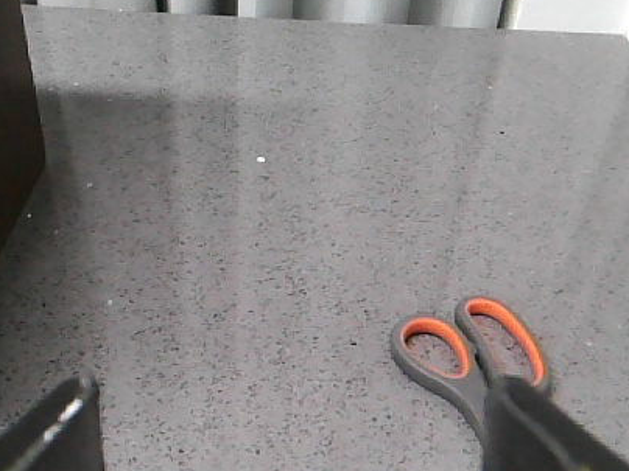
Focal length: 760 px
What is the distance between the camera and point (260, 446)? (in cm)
35.4 cm.
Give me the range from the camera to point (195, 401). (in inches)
The depth is 14.6 in.
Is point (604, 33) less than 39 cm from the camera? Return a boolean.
False
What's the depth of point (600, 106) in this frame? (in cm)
About 63.2 cm from the camera.
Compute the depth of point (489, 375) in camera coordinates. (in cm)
Around 38.7 cm.
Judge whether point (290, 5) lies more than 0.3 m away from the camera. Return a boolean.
True
